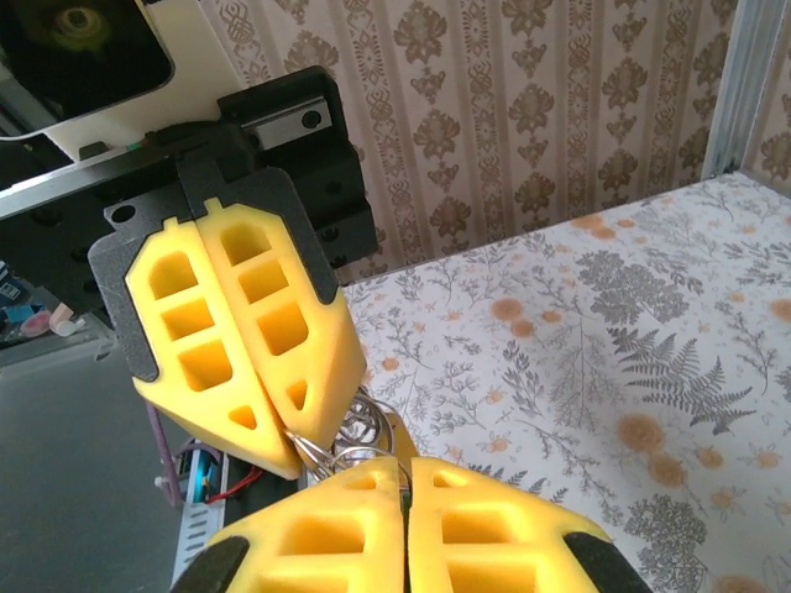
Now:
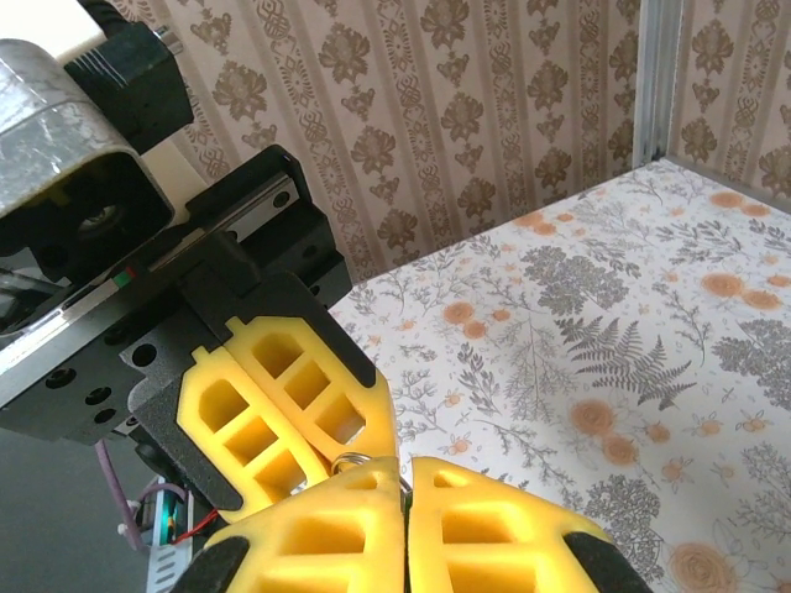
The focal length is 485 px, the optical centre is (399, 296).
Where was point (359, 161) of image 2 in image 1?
[420, 144]
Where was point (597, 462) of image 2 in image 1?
[641, 479]
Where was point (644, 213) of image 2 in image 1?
[712, 227]
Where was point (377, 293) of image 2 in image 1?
[424, 280]
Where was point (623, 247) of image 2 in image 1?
[686, 261]
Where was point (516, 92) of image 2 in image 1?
[590, 87]
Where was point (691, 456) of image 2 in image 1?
[744, 487]
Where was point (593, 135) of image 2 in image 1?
[665, 140]
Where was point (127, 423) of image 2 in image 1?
moved
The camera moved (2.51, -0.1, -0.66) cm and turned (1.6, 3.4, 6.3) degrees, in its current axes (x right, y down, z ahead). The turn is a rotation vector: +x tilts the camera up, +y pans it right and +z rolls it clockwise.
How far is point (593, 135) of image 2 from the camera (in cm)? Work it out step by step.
Match in image 1: (665, 140)
Lens distortion: small
Without the rotation = (665, 140) rotated by (-1.6, -3.4, -6.3) degrees = (610, 133)
Shift in x = 610 - 593 = 17 px
Pixels from centre = 610 - 399 = 211 px
Depth = (focal length * move right - pixels from centre * move ahead) / shift = (485 * 2.51 - 211 * (-0.66)) / 17 = (1217.35 - (-139.26)) / 17 = 1356.61 / 17 = 79.8 cm
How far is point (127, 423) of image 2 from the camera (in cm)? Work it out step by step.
Match in image 1: it moved, so can't triangulate
Depth by eye: about 15.0 cm
